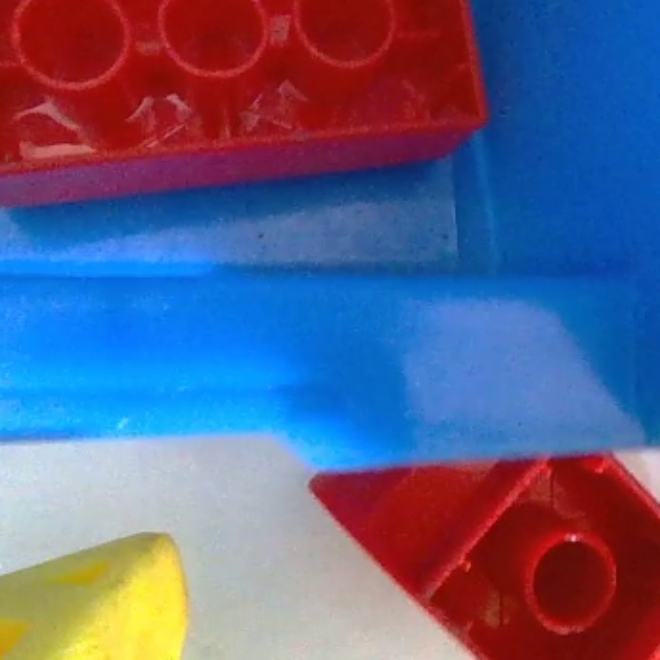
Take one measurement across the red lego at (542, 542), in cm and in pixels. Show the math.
True size ≈ 3.0 cm
Edge pixels: (455, 636), (616, 464)
Size in the image = sqrt((616 - 455)^2 + (636 - 464)^2) = 236 px
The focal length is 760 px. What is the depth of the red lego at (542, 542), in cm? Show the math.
Distance from the camera = focal length * true size / size in the image = 760 * 3.0 / 236 = 9.7 cm
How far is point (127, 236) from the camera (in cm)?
10.7
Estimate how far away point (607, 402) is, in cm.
6.3
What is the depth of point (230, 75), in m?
0.090
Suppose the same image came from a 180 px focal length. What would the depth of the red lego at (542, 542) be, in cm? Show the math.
Distance from the camera = focal length * true size / size in the image = 180 * 3.0 / 236 = 2.3 cm
